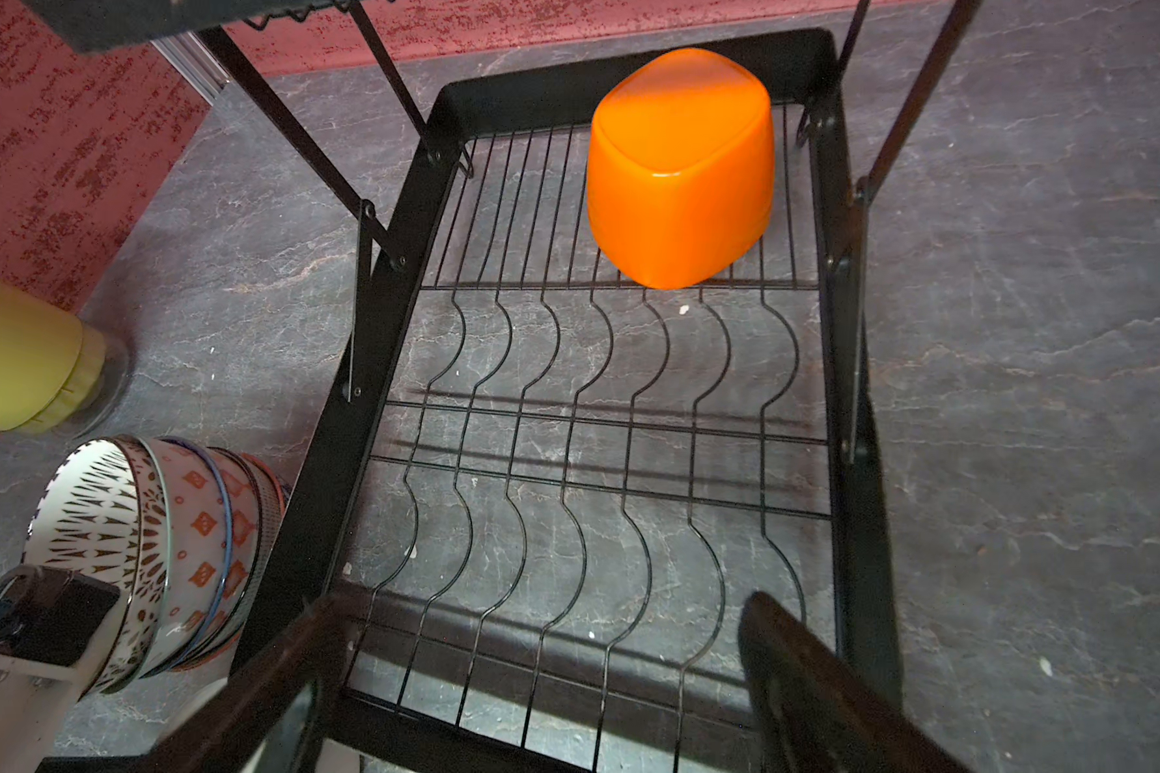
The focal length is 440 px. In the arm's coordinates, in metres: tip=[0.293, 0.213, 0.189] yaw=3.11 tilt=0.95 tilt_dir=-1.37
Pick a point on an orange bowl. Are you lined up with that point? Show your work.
Orange bowl: at (679, 168)
Going straight down, the gripper lands at: (626, 607)
Error right in the image ≈ 0.057 m
Error up in the image ≈ 0.189 m
Image right, in the arm's axes = (cos(yaw), sin(yaw)) = (cos(3.11), sin(3.11)) = (-1.000, 0.032)
Image up, in the arm's axes = (-sin(yaw), cos(yaw)) = (-0.032, -1.000)
Move = error right × image right + error up × image up = 0.057 × (-1.000, 0.032) + 0.189 × (-0.032, -1.000) = (-0.063, -0.187) m
Goal = tip + move = (0.293, 0.213) + (-0.063, -0.187) = (0.230, 0.026) m
Length of the move = √((-0.063)² + (-0.187)²) = 0.197 m
Lined up (within 0.02 m)? 0.197 ≥ 0.02, so no
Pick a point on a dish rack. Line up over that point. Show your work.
Dish rack: at (385, 316)
Going straight down, the gripper lands at: (626, 607)
Error right in the image ≈ -0.142 m
Error up in the image ≈ 0.170 m
Image right, in the arm's axes = (cos(yaw), sin(yaw)) = (cos(3.11), sin(3.11)) = (-1.000, 0.032)
Image up, in the arm's axes = (-sin(yaw), cos(yaw)) = (-0.032, -1.000)
Move = error right × image right + error up × image up = -0.142 × (-1.000, 0.032) + 0.170 × (-0.032, -1.000) = (0.137, -0.175) m
Goal = tip + move = (0.293, 0.213) + (0.137, -0.175) = (0.430, 0.038) m
Length of the move = √(0.137² + (-0.175)²) = 0.222 m
Already lined up (within 0.02 m)? 0.222 ≥ 0.02, so no
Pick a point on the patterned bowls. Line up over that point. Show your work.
Patterned bowls: at (142, 554)
Going straight down, the gripper lands at: (626, 607)
Error right in the image ≈ -0.193 m
Error up in the image ≈ 0.022 m
Image right, in the arm's axes = (cos(yaw), sin(yaw)) = (cos(3.11), sin(3.11)) = (-1.000, 0.032)
Image up, in the arm's axes = (-sin(yaw), cos(yaw)) = (-0.032, -1.000)
Move = error right × image right + error up × image up = -0.193 × (-1.000, 0.032) + 0.022 × (-0.032, -1.000) = (0.192, -0.028) m
Goal = tip + move = (0.293, 0.213) + (0.192, -0.028) = (0.485, 0.185) m
Length of the move = √(0.192² + (-0.028)²) = 0.194 m
Already lined up (within 0.02 m)? 0.194 ≥ 0.02, so no
